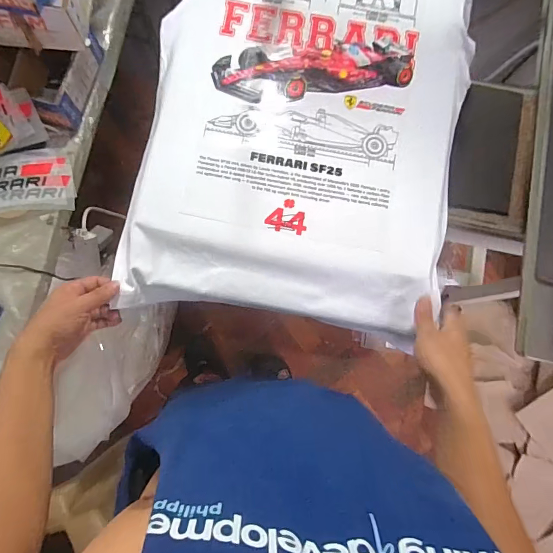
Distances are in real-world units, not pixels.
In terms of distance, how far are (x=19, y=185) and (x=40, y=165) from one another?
0.049 metres

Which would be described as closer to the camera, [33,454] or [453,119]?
[33,454]

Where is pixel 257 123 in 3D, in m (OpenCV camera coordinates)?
(-0.030, -0.222, 0.562)

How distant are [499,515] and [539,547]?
1478 millimetres

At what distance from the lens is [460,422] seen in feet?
1.412

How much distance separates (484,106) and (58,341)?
77.1cm

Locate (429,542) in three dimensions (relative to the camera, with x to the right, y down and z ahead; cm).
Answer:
(8.9, 15.6, 22.7)

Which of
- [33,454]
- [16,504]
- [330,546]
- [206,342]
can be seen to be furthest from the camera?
[206,342]

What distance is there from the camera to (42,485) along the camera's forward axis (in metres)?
0.365

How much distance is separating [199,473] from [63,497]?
0.892 metres

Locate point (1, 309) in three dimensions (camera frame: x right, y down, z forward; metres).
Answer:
(-0.473, 0.056, 0.633)

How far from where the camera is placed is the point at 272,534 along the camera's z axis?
0.215 metres

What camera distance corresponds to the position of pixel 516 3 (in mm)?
1010

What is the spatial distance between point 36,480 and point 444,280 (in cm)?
124.9

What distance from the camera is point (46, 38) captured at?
0.592 metres

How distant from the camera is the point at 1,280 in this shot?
0.634 m

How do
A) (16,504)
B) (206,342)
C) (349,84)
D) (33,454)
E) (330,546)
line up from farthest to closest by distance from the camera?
(206,342), (349,84), (33,454), (16,504), (330,546)

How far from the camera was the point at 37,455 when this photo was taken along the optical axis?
1.221 feet

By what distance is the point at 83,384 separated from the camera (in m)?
0.896

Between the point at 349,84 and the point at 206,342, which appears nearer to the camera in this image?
the point at 349,84

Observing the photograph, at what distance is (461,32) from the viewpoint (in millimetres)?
607

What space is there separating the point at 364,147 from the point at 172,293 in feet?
1.135

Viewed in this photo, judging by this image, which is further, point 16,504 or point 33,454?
point 33,454
